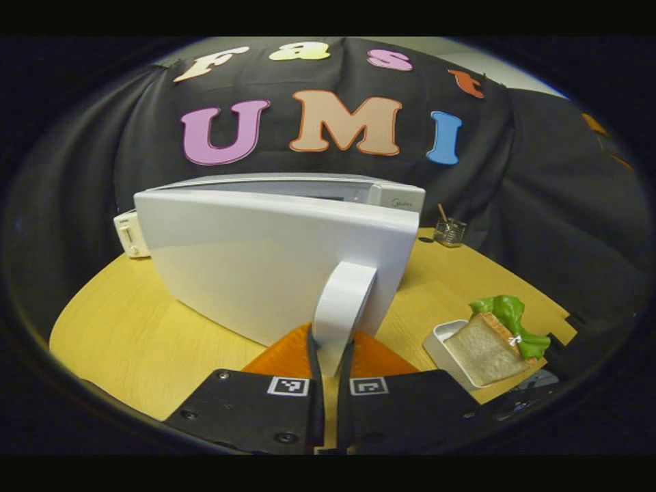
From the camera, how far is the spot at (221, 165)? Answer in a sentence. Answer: I'd say 60.1 cm.
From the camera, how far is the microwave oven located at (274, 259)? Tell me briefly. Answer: Depth: 14.8 cm.
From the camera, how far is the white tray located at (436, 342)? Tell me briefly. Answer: About 23.4 cm from the camera.
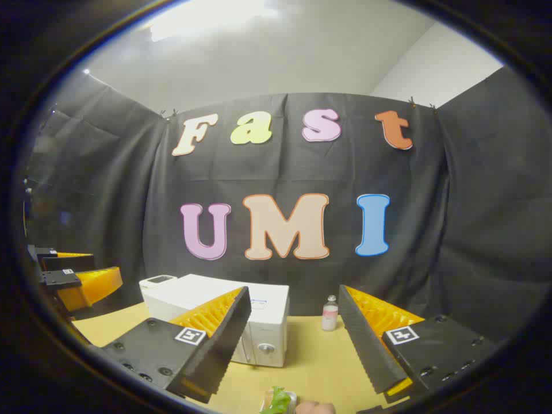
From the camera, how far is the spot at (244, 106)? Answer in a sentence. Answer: I'd say 89.3 cm.
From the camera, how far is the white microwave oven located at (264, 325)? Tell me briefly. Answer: Depth: 33.7 cm.
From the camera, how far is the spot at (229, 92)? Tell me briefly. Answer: About 103.0 cm from the camera.
